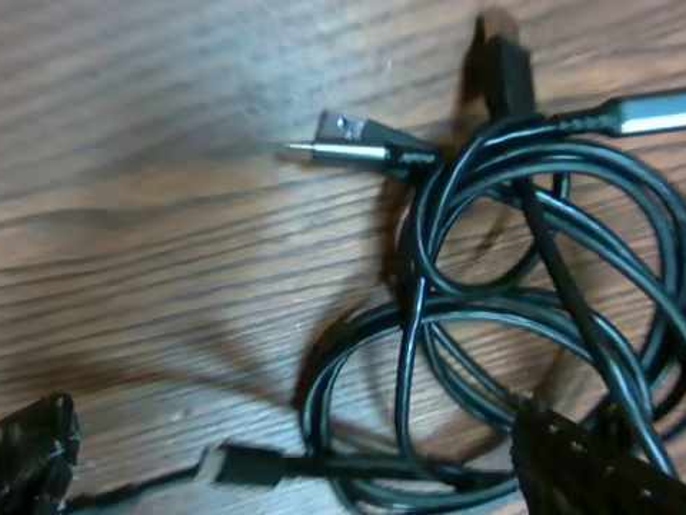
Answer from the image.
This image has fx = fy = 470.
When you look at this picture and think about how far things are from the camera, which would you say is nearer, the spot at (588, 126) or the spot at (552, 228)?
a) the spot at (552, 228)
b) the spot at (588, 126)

b) the spot at (588, 126)

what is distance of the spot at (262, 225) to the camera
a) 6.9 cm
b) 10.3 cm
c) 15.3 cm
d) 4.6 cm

c) 15.3 cm

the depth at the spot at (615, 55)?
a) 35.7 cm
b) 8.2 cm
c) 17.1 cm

c) 17.1 cm

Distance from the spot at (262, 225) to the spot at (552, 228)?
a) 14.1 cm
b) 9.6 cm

b) 9.6 cm

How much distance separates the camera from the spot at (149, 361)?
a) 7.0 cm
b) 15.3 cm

b) 15.3 cm

